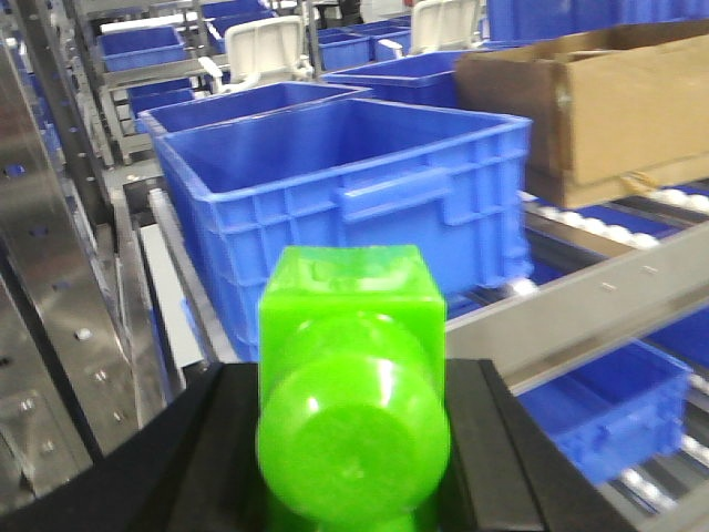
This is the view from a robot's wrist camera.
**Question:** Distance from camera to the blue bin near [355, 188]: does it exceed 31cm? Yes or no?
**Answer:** Yes

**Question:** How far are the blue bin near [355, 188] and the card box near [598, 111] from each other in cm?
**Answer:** 38.5cm

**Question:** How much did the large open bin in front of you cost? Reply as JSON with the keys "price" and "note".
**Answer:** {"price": null, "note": "I can't tell the bin's price from the photo."}

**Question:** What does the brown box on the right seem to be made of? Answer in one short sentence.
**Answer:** It seems to be made of cardboard.

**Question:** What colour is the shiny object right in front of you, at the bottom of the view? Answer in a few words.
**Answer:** Bright green.

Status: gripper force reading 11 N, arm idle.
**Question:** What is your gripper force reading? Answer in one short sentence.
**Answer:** My gripper force reading is 11 N.

